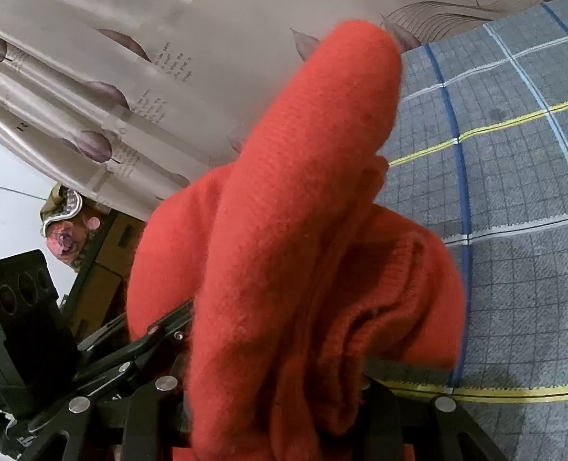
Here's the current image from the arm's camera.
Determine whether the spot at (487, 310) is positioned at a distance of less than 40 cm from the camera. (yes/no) Yes.
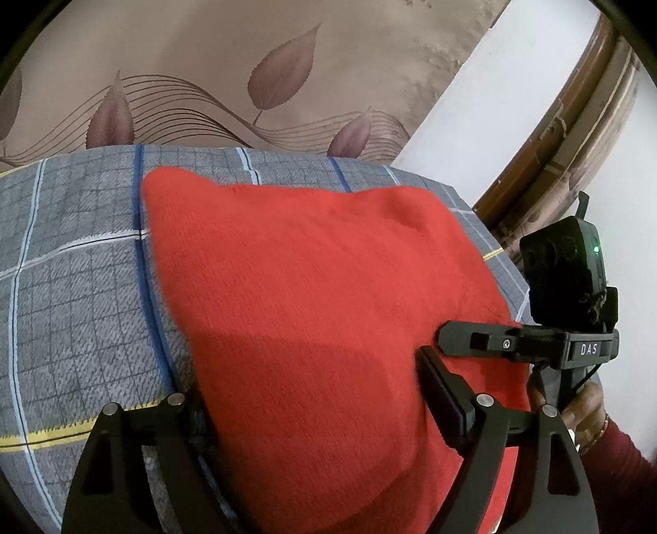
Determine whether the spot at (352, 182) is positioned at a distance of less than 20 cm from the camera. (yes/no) No.
